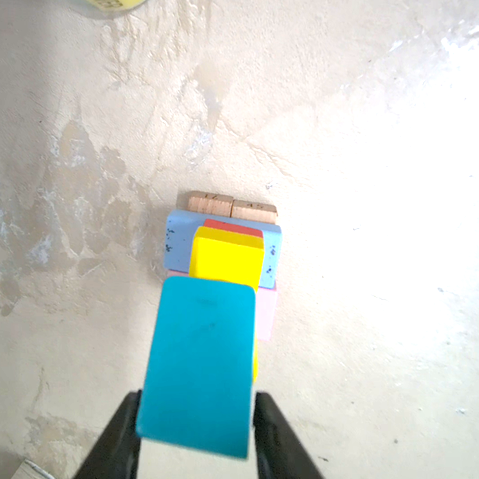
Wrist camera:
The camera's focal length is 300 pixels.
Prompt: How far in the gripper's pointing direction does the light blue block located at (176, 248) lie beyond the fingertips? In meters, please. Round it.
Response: approx. 0.08 m

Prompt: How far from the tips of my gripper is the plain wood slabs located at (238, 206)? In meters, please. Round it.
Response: approx. 0.09 m

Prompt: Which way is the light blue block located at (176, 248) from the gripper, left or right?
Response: left

